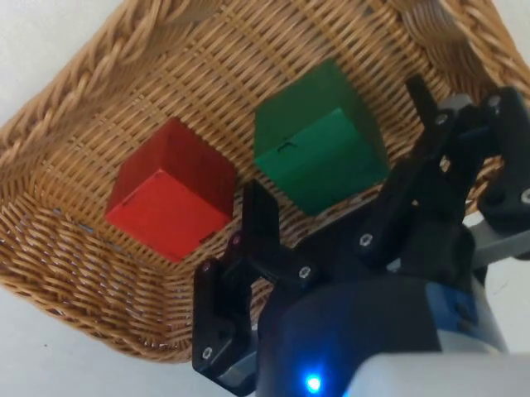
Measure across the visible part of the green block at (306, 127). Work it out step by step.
Actual size ≈ 6.9 cm
Edge pixels: (281, 90), (350, 194)
Apparent size = √((350 - 281)² + (194 - 90)²) = 125 px
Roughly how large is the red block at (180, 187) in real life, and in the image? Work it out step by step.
Actual size ≈ 6.8 cm
Edge pixels: (138, 239), (212, 148)
Apparent size = √((212 - 138)² + (239 - 148)²) = 117 px
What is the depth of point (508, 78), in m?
0.23
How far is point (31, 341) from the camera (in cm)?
45.6
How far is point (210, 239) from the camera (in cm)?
35.6
